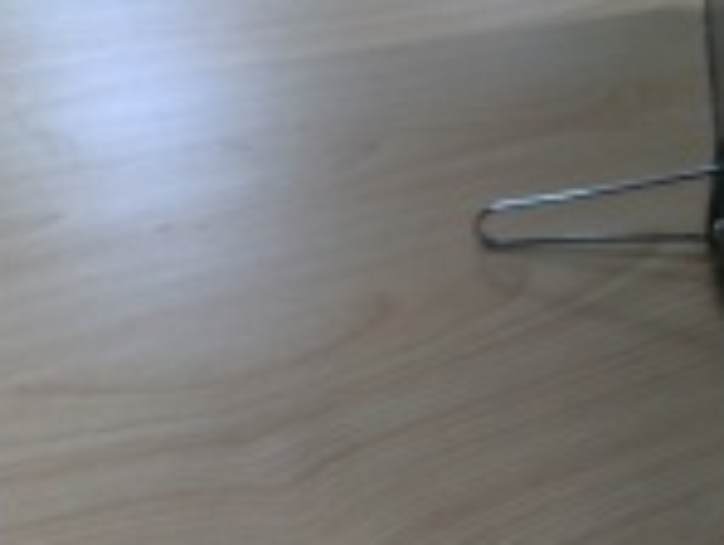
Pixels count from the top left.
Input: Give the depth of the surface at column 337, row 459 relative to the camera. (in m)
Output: 0.247 meters.
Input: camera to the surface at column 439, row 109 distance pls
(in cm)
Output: 35.1 centimeters, roughly.
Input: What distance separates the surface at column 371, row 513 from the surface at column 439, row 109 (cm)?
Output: roughly 15.8 centimeters
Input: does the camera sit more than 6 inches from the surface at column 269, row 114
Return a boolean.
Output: true
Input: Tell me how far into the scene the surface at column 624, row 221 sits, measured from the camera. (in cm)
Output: It's 32.1 centimeters away.
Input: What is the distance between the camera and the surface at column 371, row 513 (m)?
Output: The depth is 0.238 meters.
